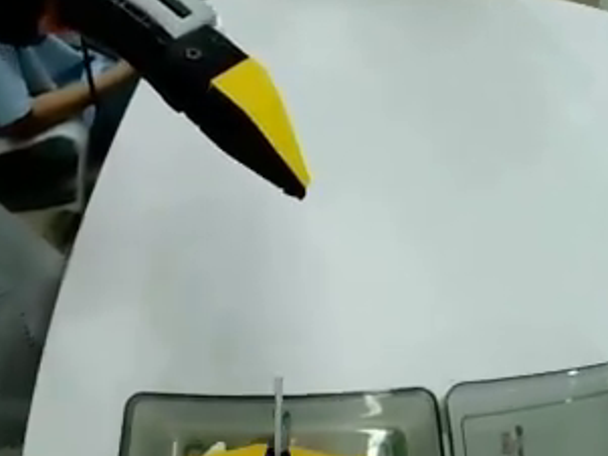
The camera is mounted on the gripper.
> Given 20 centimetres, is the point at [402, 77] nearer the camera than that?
no
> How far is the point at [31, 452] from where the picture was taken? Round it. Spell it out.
sixteen centimetres
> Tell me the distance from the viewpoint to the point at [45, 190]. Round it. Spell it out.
seventy-six centimetres
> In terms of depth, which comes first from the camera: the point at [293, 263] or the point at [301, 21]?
the point at [293, 263]
